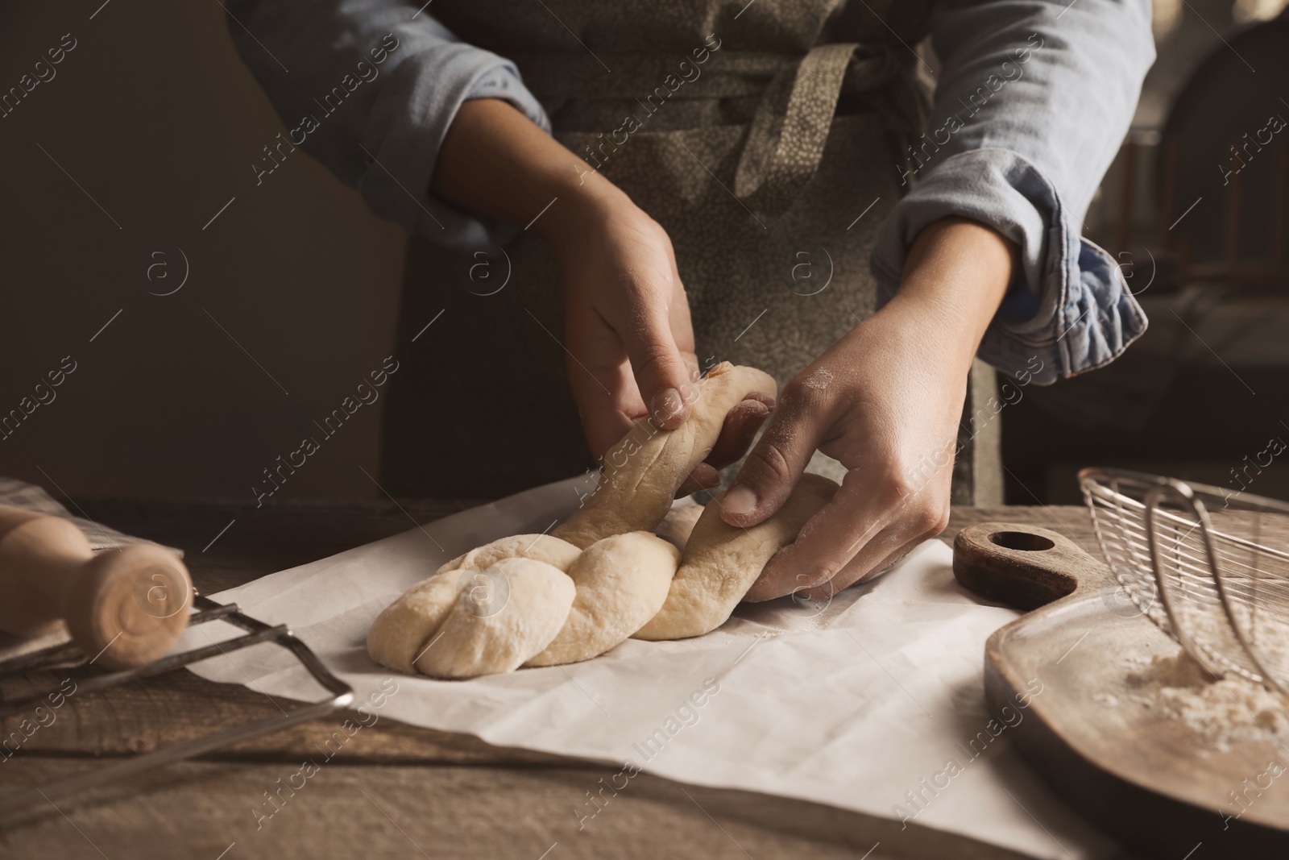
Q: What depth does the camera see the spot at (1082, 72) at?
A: 771mm.
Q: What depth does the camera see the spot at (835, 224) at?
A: 879mm.
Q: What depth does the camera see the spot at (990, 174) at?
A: 705mm.
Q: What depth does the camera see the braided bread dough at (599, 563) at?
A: 605mm.
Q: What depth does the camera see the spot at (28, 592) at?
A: 533mm.
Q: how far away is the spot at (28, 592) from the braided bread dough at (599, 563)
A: 259mm.
